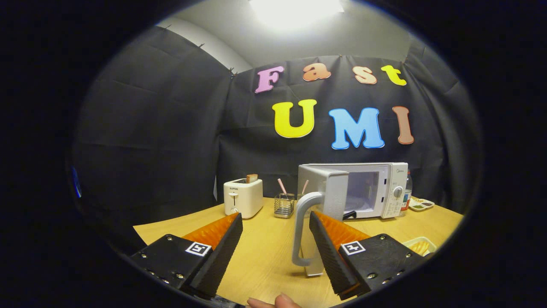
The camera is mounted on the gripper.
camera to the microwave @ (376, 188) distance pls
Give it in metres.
Roughly 0.402 metres.
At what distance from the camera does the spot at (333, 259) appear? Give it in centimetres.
Roughly 6.2 centimetres.
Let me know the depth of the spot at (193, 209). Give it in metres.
Roughly 0.753 metres.
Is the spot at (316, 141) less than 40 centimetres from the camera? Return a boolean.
False
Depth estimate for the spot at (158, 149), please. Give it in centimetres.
Roughly 56.7 centimetres.
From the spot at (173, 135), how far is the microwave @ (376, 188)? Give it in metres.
Roughly 1.046 metres.
